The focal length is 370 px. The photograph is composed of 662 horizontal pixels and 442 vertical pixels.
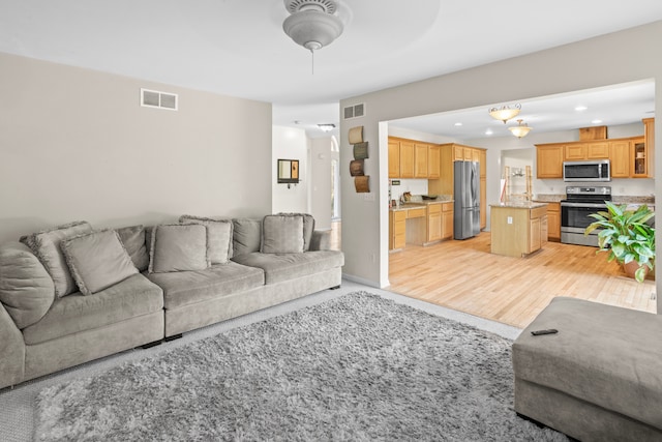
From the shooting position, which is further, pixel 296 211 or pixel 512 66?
pixel 296 211

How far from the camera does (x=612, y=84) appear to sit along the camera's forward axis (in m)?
2.81

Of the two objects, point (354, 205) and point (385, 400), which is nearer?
point (385, 400)

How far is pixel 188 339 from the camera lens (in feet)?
10.4

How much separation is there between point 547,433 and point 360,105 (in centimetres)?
391

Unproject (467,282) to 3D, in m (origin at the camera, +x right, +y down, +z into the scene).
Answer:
(1.78, 0.80, 4.82)

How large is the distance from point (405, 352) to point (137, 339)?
6.84 ft

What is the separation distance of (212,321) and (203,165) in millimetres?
2075

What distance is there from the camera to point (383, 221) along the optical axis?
4.68 metres

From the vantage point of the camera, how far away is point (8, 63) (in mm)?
3219

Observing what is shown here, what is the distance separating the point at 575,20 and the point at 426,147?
5505 millimetres

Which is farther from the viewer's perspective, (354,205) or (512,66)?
(354,205)

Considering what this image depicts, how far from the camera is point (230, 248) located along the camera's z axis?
13.9ft

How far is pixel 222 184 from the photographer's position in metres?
4.79

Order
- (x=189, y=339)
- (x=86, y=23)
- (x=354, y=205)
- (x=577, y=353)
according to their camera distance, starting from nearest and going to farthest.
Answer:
(x=577, y=353) < (x=86, y=23) < (x=189, y=339) < (x=354, y=205)

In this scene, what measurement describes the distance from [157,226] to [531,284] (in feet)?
14.6

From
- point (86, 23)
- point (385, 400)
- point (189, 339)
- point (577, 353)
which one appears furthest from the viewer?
point (189, 339)

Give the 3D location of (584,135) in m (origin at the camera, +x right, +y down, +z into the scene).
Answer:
(5.37, -1.81, 7.80)

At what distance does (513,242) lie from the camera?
6469 millimetres

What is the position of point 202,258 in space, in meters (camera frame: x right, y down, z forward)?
(-1.29, 0.37, 3.69)

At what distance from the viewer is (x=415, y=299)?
163 inches

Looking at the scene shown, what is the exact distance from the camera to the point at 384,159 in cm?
466

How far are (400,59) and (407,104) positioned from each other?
0.89m
